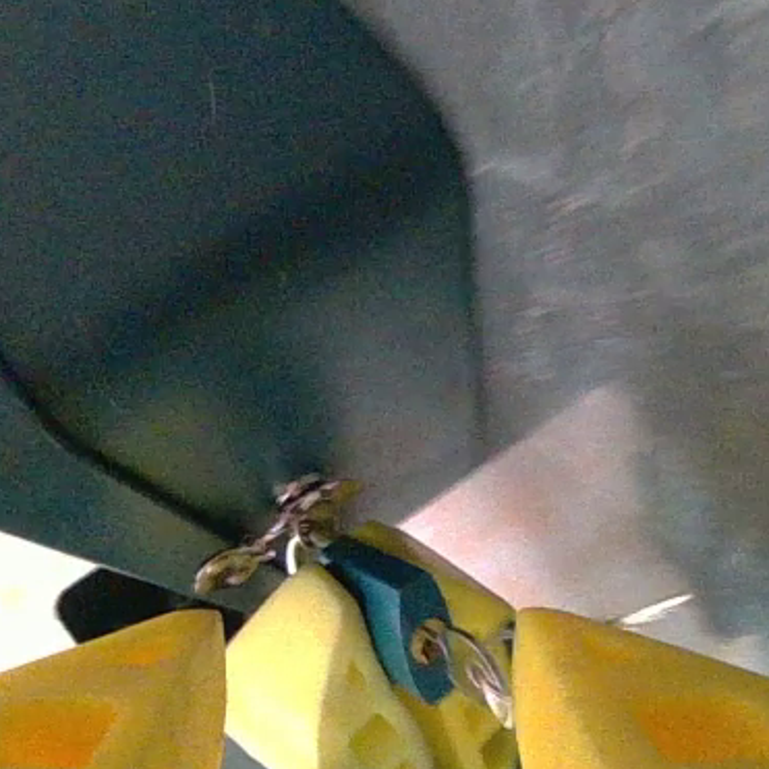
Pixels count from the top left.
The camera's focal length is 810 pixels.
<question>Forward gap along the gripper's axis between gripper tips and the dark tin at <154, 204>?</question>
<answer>0.9in</answer>
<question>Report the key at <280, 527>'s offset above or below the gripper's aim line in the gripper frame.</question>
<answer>1.2in down</answer>
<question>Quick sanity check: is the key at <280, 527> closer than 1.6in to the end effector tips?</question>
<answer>no</answer>
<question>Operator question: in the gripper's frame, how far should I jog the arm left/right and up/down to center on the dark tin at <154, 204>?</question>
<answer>1.0in left, 1.8in up</answer>
